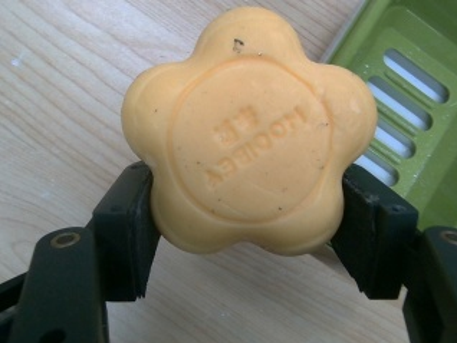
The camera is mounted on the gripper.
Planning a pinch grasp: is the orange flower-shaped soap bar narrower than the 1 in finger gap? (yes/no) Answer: No
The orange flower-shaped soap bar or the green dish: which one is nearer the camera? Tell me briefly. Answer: Closer: the orange flower-shaped soap bar
